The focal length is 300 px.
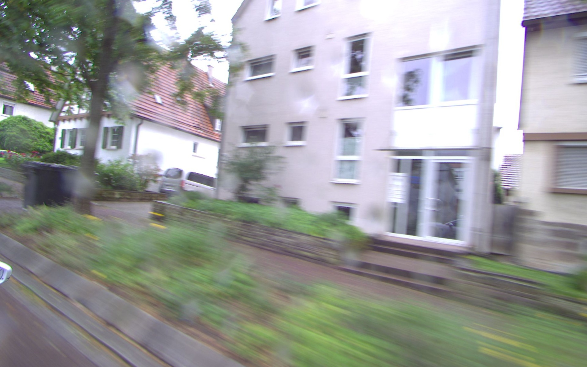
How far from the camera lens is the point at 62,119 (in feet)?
69.4

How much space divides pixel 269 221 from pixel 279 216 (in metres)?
0.29

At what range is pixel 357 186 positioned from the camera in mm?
9609

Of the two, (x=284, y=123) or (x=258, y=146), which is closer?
(x=258, y=146)

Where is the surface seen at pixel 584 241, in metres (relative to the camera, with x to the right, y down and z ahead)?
(6.66, 1.10, 6.94)

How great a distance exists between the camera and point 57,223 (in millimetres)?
5429

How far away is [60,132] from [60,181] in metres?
18.2

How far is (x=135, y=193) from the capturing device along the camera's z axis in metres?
13.7

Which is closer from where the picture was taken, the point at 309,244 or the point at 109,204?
the point at 309,244

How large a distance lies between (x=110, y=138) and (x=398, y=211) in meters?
17.4

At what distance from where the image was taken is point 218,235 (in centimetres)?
813

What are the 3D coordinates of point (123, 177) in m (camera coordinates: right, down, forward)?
(-7.82, -0.63, 13.74)

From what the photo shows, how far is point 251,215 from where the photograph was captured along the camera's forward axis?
7.76 m

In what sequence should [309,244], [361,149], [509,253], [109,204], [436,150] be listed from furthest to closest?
[109,204] > [361,149] > [436,150] > [509,253] > [309,244]

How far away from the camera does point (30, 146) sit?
23202 mm

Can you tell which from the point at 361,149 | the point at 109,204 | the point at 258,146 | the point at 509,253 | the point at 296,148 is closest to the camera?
the point at 509,253

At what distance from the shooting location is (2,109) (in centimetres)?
2690

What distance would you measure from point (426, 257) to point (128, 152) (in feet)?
54.4

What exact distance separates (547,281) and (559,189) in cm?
295

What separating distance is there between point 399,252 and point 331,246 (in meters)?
2.12

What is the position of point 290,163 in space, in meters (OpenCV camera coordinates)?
(-0.16, -1.01, 11.10)

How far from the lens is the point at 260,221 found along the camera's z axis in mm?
7562
